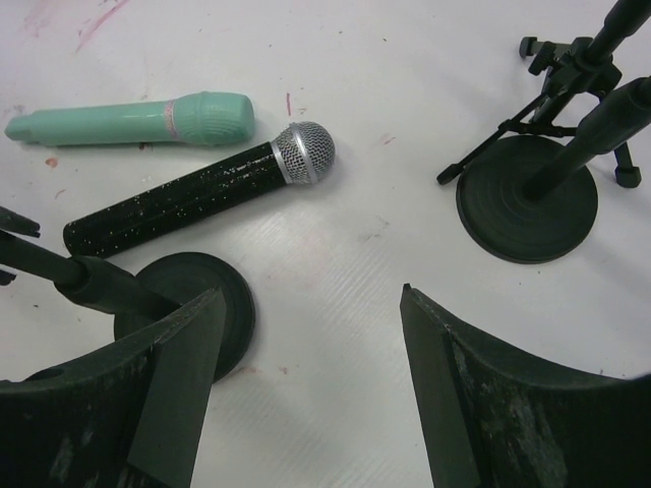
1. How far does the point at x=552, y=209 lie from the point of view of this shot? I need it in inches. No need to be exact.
12 in
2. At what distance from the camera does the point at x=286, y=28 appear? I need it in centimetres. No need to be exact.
39 cm
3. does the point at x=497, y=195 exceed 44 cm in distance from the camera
No
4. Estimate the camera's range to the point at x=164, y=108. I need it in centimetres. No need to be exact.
34 cm
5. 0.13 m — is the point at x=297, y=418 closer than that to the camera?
No
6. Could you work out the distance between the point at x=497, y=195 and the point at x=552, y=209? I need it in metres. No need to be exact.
0.04 m
